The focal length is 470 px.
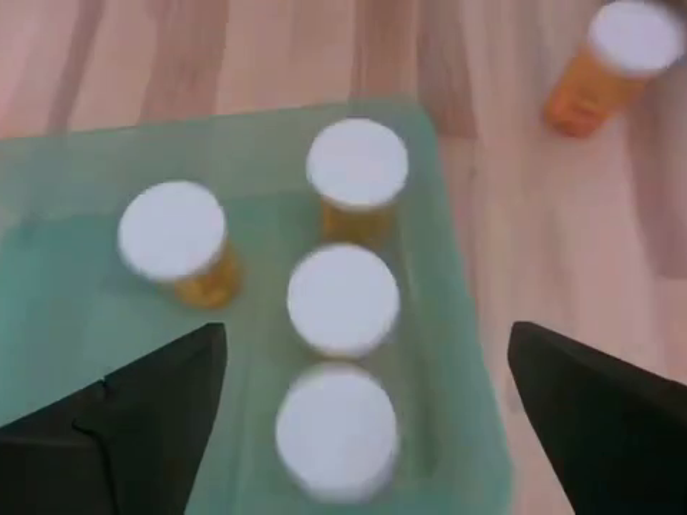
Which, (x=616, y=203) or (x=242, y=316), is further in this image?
(x=616, y=203)

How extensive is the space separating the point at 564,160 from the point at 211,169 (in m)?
0.216

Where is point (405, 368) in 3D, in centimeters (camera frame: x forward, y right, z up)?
(24.3, 3.2, -5.8)

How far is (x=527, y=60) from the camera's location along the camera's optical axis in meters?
0.315

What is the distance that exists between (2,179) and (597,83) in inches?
13.65

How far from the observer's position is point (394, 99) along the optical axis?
0.301 m

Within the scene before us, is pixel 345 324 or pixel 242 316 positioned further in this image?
pixel 242 316

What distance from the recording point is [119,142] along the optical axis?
0.283m

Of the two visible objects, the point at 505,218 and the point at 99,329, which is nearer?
the point at 99,329

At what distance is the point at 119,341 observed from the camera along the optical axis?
0.792 feet

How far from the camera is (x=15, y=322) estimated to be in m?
0.243

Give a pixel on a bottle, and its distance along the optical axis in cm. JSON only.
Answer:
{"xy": [334, 415], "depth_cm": 16.5}

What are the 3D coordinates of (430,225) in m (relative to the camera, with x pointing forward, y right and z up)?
(0.270, 0.050, 0.019)

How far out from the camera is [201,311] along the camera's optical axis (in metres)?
0.249

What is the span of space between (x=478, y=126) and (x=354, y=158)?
0.130m

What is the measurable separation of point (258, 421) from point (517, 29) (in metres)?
0.305

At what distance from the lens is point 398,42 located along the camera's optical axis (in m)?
0.317

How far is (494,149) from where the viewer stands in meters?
0.290
